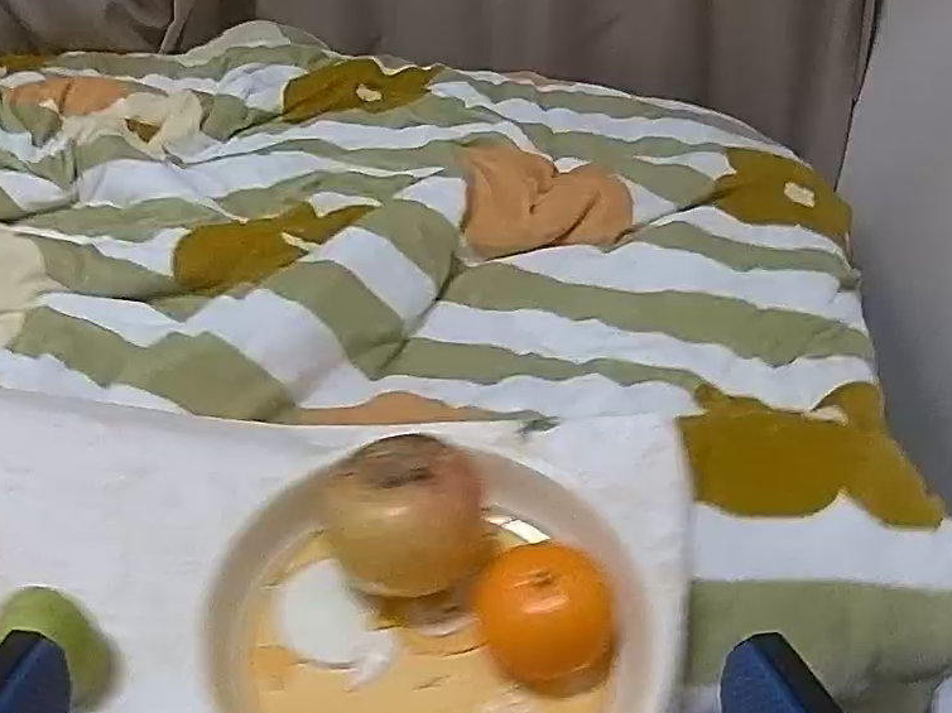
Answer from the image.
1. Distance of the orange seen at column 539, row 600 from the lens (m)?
0.294 m, roughly.
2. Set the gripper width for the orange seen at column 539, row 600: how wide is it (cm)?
roughly 5.4 cm
